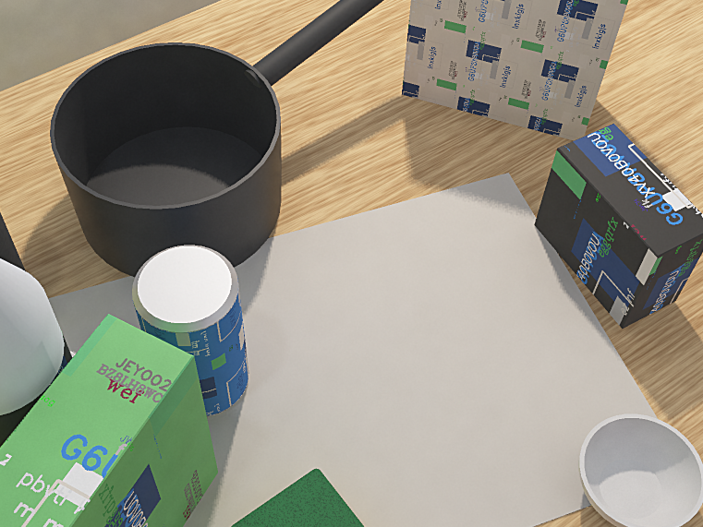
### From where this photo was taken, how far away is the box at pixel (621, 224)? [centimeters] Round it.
About 68 centimeters.

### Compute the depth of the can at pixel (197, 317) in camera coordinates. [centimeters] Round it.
Somewhere near 58 centimeters.

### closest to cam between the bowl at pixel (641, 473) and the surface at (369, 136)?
That's the bowl at pixel (641, 473).

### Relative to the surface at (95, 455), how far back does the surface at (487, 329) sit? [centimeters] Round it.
Something like 24 centimeters.

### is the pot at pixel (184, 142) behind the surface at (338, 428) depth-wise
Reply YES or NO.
YES

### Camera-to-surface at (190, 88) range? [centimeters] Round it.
Looks like 80 centimeters.

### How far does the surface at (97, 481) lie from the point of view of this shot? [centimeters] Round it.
Maybe 48 centimeters.

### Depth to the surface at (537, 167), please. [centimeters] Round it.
About 83 centimeters from the camera.

